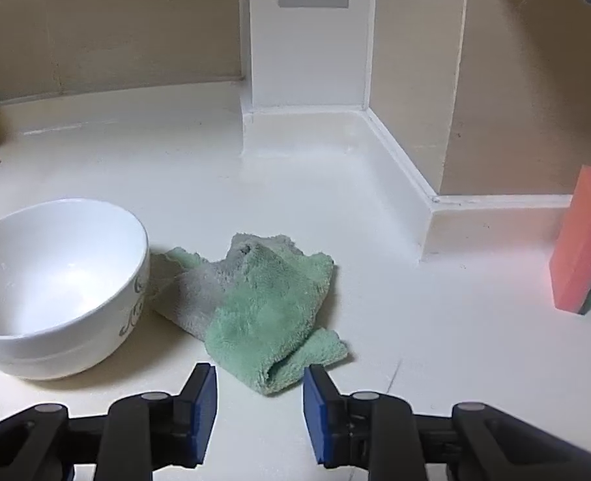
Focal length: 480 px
### Along the viewing direction, how far away is the pink sponge? No need to be exact. Answer 'not visible' if you can't see it.
347 millimetres

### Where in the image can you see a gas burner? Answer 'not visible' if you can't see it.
not visible

### Tell which is farther away: the green-and-grey cloth near x=258, y=305 or pixel x=113, y=454. Answer 'not visible' if you can't see it.
the green-and-grey cloth near x=258, y=305

